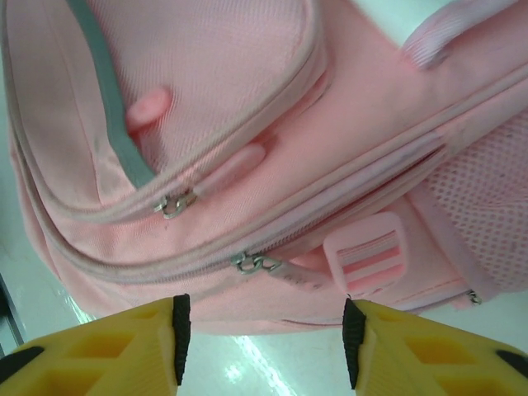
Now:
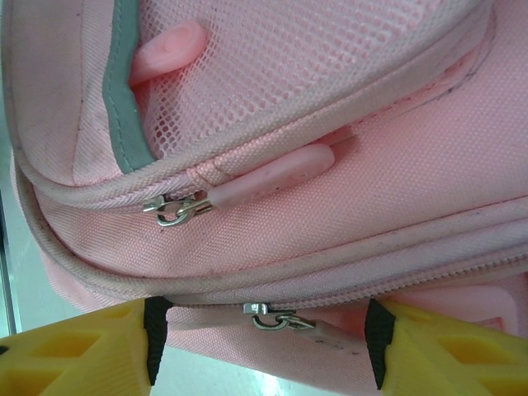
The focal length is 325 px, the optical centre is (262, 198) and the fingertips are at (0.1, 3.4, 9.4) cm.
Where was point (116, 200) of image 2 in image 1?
[135, 208]
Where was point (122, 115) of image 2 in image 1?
[127, 154]
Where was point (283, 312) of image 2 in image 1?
[256, 255]
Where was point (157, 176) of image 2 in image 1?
[159, 184]
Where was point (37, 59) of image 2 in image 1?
[51, 134]
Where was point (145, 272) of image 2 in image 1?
[159, 257]
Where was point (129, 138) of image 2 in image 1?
[136, 166]
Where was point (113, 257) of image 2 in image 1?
[134, 255]
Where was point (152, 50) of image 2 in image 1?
[136, 111]
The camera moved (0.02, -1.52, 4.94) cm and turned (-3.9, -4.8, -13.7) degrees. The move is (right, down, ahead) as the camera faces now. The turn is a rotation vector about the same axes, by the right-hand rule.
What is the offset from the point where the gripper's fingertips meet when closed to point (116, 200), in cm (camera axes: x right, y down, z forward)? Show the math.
Match in image 1: (135, 208)
Lens distortion: small
Corrected for the turn = (135, 208) rotated by (3.9, 4.8, 13.7) degrees = (169, 160)
Disparity in x = 169 - 116 = 53 px
Pixels from centre = 169 - 262 = -93 px
Depth = (focal length × move right - pixels from centre × move ahead) / disparity = (325 × 0.02 - (-93) × 4.94) / 53 = (6.5 - (-459.42)) / 53 = 465.92 / 53 = 8.8 cm
Right of the camera = (x - centre x) × depth / focal length = (116 - 262) × 8.8 / 325 = -4.0 cm
Down from the camera = (y - centre y) × depth / focal length = (200 - 198) × 8.8 / 325 = 0.1 cm
Offset = (right, down, depth) - fingertips = (-4.0, 0.1, 8.8) - (0.1, 3.4, 9.4) = (-4.1, -3.3, -0.6) cm
Would closing now pinch that exact spot? no
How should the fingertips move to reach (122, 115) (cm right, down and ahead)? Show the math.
Match in image 1: (127, 154)
Lens distortion: small
Corrected for the turn = (127, 154) rotated by (3.9, 4.8, 13.7) degrees = (172, 106)
Disparity in x = 172 - 122 = 50 px
Pixels from centre = 172 - 262 = -90 px
Depth = (focal length × move right - pixels from centre × move ahead) / disparity = (325 × 0.02 - (-90) × 4.94) / 50 = (6.5 - (-444.6)) / 50 = 451.1 / 50 = 9.0 cm
Right of the camera = (x - centre x) × depth / focal length = (122 - 262) × 9.0 / 325 = -3.9 cm
Down from the camera = (y - centre y) × depth / focal length = (115 - 198) × 9.0 / 325 = -2.3 cm
Offset = (right, down, depth) - fingertips = (-3.9, -2.3, 9.0) - (0.1, 3.4, 9.4) = (-4.0, -5.7, -0.4) cm
Would closing now pinch that exact spot? no
